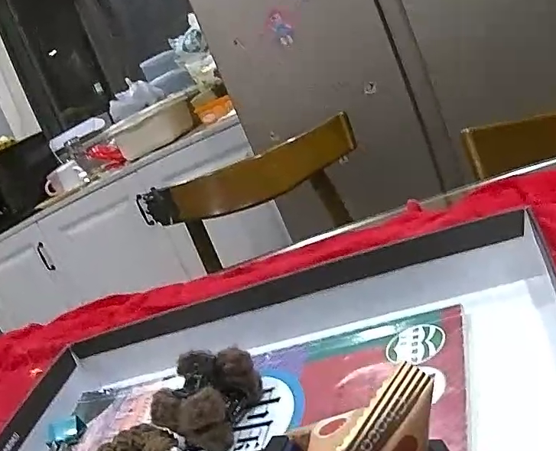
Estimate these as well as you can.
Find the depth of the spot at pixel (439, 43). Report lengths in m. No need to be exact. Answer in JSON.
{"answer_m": 1.2}
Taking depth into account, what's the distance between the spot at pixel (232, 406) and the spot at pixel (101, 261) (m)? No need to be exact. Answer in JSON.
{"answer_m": 1.8}
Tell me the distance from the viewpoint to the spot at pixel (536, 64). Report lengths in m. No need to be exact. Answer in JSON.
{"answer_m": 1.2}
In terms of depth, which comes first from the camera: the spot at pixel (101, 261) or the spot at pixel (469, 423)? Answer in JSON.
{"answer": "spot at pixel (469, 423)"}
